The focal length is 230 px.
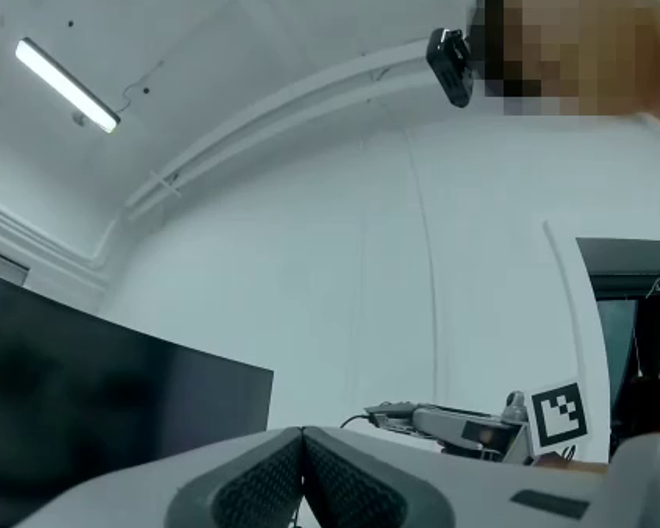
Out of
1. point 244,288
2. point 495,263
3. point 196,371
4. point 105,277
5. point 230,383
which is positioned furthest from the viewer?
point 105,277

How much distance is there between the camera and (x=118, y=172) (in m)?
2.167

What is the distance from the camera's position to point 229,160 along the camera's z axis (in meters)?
2.214

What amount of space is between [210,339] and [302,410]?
2.371ft

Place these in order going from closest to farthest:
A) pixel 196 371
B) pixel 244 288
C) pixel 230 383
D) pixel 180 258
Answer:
pixel 196 371
pixel 230 383
pixel 244 288
pixel 180 258

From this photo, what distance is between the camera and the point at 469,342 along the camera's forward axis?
73.1 cm

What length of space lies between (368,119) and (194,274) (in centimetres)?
173.5

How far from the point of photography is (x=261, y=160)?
205.0 centimetres

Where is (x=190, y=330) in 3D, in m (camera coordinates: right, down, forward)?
(-0.904, 0.406, 1.316)

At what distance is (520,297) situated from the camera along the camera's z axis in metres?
0.738

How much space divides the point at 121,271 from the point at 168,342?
306.1 centimetres

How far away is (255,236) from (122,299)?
194.1 cm

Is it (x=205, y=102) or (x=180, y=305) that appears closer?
(x=180, y=305)

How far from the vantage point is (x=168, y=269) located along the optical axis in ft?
5.968

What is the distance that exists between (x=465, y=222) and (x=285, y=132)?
1718mm

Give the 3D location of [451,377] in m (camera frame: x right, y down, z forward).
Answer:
(0.418, 0.362, 0.694)

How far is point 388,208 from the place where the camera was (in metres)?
1.180

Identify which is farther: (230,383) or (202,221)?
(202,221)

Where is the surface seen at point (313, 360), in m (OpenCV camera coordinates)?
(-0.064, 0.396, 0.913)

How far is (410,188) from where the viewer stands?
1.196 m

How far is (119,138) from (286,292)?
2657 millimetres

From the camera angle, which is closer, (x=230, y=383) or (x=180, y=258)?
(x=230, y=383)

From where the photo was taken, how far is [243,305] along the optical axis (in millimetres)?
1232
